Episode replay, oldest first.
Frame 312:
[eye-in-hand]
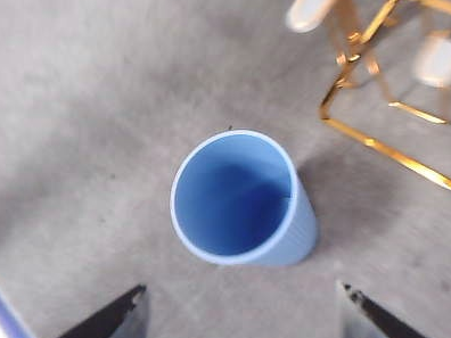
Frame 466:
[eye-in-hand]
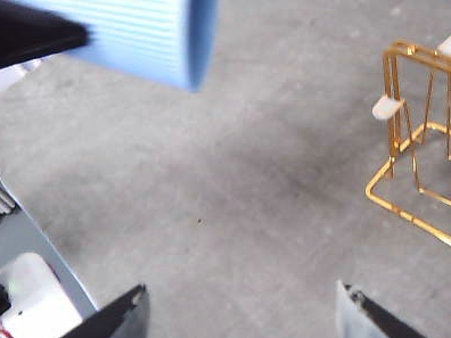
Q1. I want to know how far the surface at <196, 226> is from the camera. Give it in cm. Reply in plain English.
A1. The camera is separated from the surface at <196, 226> by 61.4 centimeters.

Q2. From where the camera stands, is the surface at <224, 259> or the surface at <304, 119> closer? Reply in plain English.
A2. Of the surface at <224, 259> and the surface at <304, 119>, the one in front from the camera's view is the surface at <224, 259>.

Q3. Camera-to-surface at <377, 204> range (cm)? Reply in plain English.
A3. The range from the camera to the surface at <377, 204> is 56.3 centimeters.

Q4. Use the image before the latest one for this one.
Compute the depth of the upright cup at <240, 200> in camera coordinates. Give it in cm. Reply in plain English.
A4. Measured from the camera, the upright cup at <240, 200> is 38.4 centimeters away.

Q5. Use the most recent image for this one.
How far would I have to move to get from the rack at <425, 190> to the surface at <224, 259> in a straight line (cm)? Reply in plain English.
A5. The surface at <224, 259> lies at a distance from the rack at <425, 190> of about 23.6 centimeters.

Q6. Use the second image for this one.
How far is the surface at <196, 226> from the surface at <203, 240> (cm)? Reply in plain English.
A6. The vector from the surface at <196, 226> to the surface at <203, 240> has a length of 2.4 centimeters.

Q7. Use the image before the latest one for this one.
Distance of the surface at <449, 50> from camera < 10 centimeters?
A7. nope

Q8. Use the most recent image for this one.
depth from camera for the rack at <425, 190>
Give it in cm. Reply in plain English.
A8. The rack at <425, 190> has a depth from the camera of 55.5 centimeters.

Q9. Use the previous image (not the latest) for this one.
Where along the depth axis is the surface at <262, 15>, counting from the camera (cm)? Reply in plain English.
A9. The camera's distance to the surface at <262, 15> comes out to 47.4 centimeters.

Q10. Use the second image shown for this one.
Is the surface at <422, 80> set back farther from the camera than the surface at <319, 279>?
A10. yep

